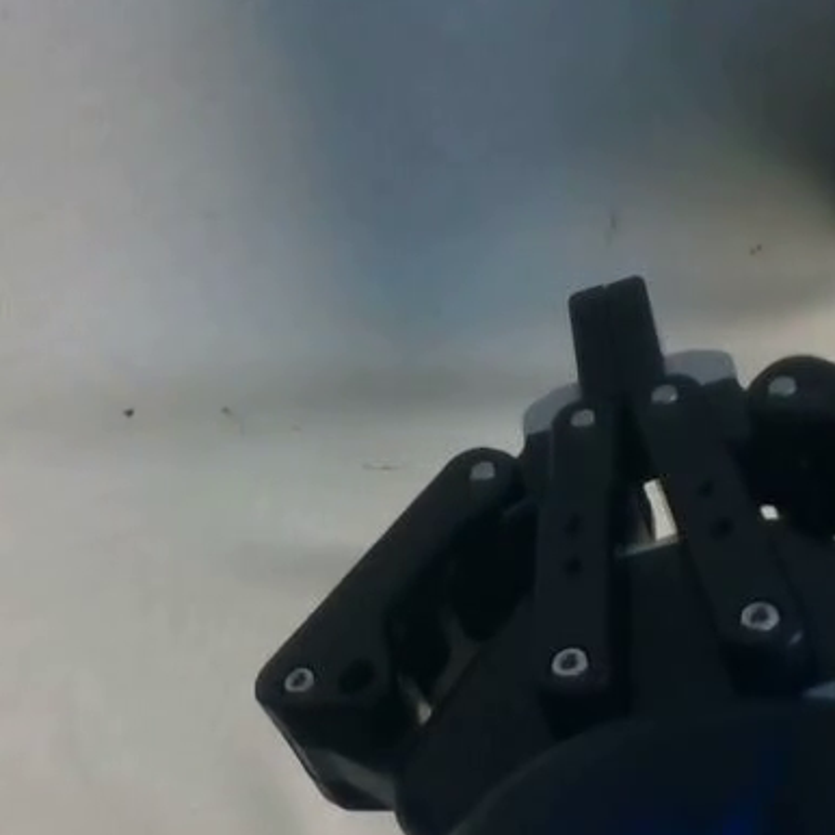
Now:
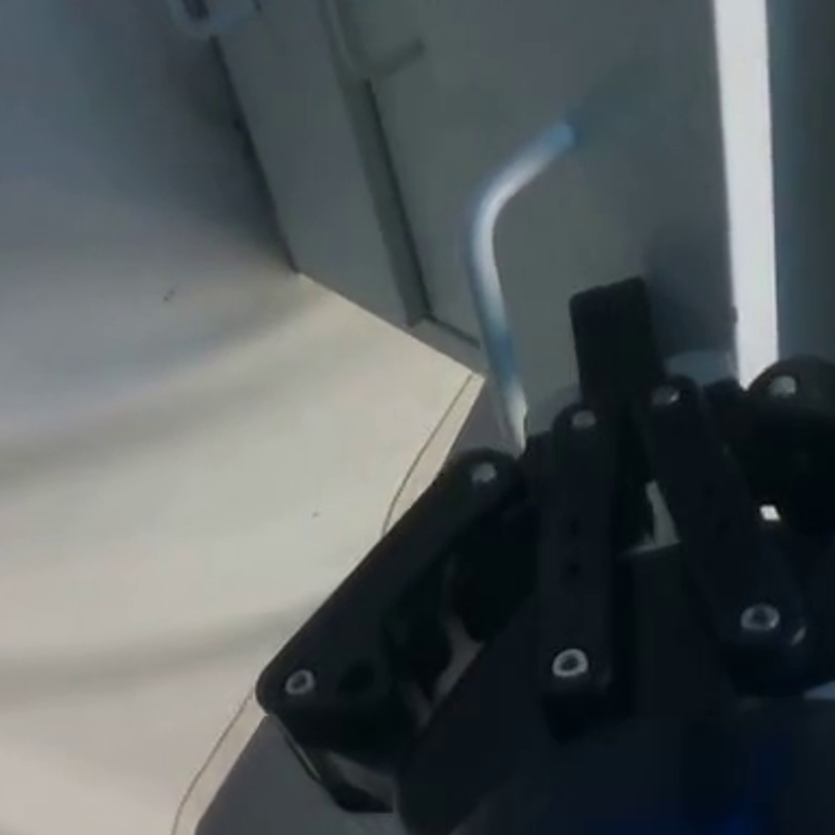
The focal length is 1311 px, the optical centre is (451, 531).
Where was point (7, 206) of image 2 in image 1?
[662, 129]
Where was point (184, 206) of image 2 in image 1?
[801, 162]
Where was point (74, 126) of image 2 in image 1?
[740, 60]
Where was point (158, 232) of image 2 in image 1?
[772, 183]
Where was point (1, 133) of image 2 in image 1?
[681, 54]
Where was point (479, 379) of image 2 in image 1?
out of view
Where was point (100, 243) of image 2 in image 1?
[722, 183]
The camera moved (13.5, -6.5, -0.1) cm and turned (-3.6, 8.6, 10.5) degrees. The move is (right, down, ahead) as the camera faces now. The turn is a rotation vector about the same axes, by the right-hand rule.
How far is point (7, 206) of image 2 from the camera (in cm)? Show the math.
In image 1: (662, 129)
Lens distortion: small
With the camera's turn undone = (662, 129) rotated by (3.6, -8.6, -10.5) degrees = (382, 27)
Disparity in x = 382 - 7 = 375 px
Pixels from centre = 382 - 451 = -69 px
Depth = (focal length * move right - pixels from centre * move ahead) / disparity = (1311 * 13.5 - (-69) * (-0.1)) / 375 = (17698.5 - 6.9) / 375 = 17691.6 / 375 = 47.2 cm
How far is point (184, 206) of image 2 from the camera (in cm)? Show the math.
In image 1: (801, 162)
Lens distortion: small
With the camera's turn undone = (801, 162) rotated by (3.6, -8.6, -10.5) degrees = (523, 42)
Disparity in x = 523 - 184 = 339 px
Pixels from centre = 523 - 451 = 72 px
Depth = (focal length * move right - pixels from centre * move ahead) / disparity = (1311 * 13.5 - 72 * (-0.1)) / 339 = (17698.5 - (-7.2)) / 339 = 17705.7 / 339 = 52.2 cm
